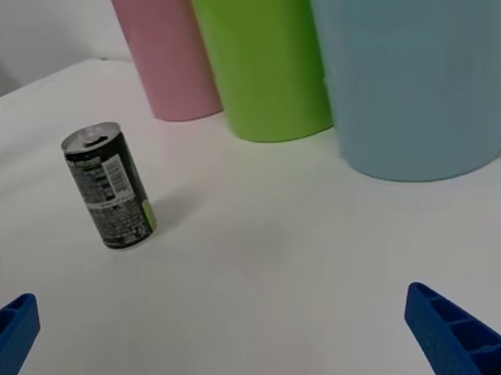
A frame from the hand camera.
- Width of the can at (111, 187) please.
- Width-wise, the can at (111, 187) comes in at 5.1 centimeters.
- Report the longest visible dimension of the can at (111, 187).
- The longest measurement of the can at (111, 187) is around 11.2 centimeters.
